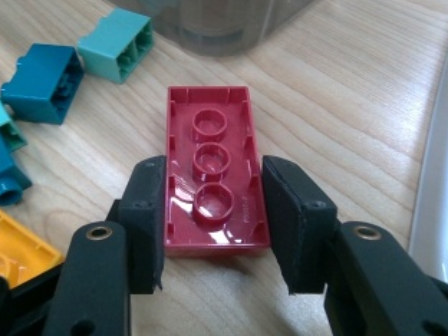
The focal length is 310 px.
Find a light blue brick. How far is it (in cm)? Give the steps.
Pixel: (114, 48)
Edges: (92, 72), (139, 14)
Span in pixels = sqrt((139 - 92)**2 + (72 - 14)**2) = 75 px
Actual span ~ 3.5 cm
Depth = focal length * actual span / span in pixels = 310 * 3.5 / 75 = 14.5 cm
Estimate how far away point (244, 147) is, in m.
0.101
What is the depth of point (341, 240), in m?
0.065
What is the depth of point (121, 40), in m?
0.137
